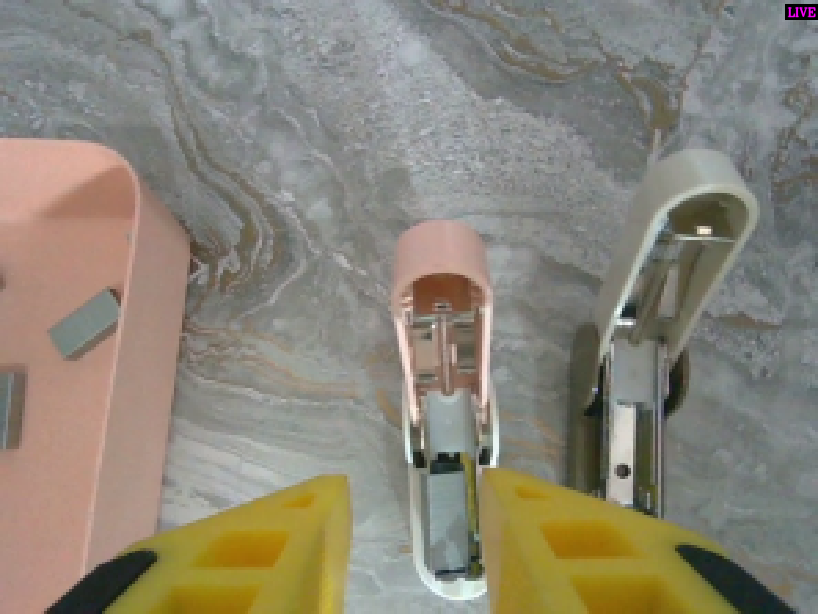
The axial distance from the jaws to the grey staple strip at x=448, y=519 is 3.3 cm.
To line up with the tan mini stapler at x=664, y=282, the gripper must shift right.
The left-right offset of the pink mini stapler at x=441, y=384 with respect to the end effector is 0.8 cm to the right.
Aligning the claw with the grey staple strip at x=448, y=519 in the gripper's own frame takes 1.0 cm to the right and 4.2 cm down.
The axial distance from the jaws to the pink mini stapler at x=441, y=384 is 4.8 cm.
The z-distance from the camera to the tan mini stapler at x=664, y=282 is 12.7 cm.
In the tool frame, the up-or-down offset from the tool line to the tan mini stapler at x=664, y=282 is 2.4 cm up.
